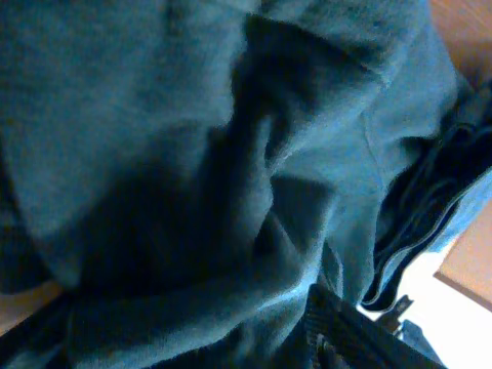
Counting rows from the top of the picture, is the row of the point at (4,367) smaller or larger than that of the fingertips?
larger

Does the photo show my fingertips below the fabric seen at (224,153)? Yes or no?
yes

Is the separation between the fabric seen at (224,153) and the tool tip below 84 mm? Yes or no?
yes

